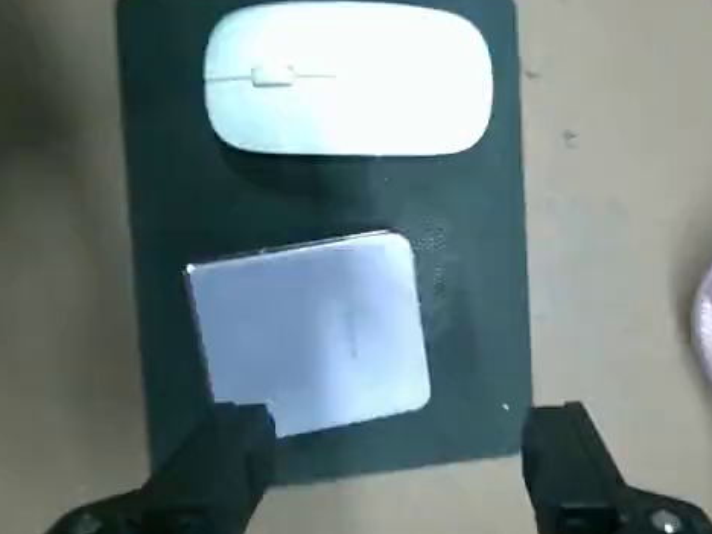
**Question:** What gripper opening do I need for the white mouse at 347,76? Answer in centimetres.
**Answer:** 5.8 cm

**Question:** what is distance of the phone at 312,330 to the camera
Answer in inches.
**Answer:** 9.3 in

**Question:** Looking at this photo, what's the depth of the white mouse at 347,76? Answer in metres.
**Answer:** 0.225 m

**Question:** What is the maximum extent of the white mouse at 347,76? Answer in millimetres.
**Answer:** 112 mm

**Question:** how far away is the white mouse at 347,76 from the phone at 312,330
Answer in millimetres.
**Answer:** 101 mm

